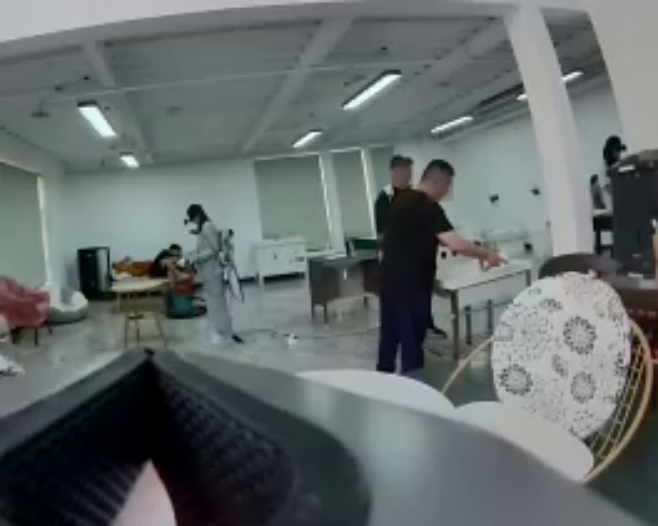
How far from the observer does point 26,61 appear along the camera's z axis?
6.317ft

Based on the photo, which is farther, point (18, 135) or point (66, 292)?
point (66, 292)

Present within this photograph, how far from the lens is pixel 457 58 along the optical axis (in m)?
4.039

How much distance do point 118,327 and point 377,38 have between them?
4472mm

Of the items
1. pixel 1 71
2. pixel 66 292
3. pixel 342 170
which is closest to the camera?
pixel 1 71

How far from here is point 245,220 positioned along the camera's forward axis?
5.836 meters

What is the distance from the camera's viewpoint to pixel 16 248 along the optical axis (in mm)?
3843

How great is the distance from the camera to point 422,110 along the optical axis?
21.130 feet

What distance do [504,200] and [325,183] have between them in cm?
302.0

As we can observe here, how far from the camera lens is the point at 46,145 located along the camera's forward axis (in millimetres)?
4293

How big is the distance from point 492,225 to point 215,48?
222.86 inches

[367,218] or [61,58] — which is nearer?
[61,58]

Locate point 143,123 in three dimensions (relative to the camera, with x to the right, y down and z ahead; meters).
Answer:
(-2.305, -1.771, 4.204)

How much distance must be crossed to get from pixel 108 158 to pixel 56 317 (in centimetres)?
250.8

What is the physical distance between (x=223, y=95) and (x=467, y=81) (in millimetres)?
3556

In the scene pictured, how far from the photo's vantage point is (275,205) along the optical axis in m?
6.079

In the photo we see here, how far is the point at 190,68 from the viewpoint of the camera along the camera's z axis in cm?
302.7

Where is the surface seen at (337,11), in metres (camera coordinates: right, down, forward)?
(0.175, -1.586, 2.197)

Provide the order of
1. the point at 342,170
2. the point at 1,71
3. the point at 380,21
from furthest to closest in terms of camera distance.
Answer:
the point at 342,170
the point at 380,21
the point at 1,71

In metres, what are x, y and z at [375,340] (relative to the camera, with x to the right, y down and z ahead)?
(0.452, 0.738, 3.948)

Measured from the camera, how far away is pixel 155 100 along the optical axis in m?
3.550

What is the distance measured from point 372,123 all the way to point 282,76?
3.061m
